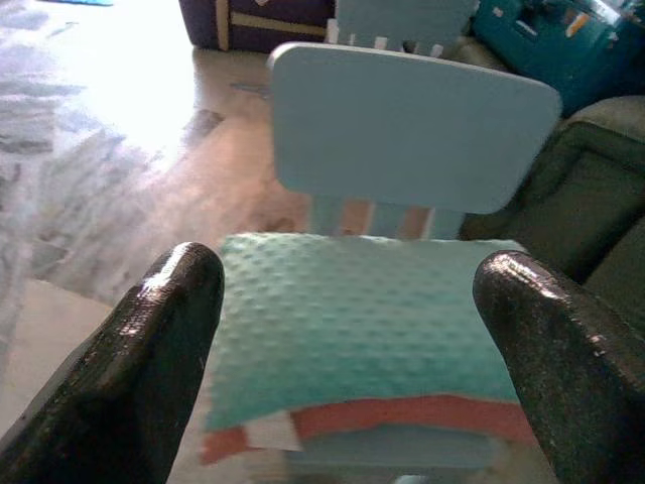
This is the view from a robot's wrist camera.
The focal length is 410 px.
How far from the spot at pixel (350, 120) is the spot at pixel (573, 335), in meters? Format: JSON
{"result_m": 0.47}
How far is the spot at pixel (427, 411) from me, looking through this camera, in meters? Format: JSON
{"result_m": 0.46}
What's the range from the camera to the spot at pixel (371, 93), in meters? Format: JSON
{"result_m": 0.50}
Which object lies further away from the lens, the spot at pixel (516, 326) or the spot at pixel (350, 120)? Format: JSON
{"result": "spot at pixel (350, 120)"}
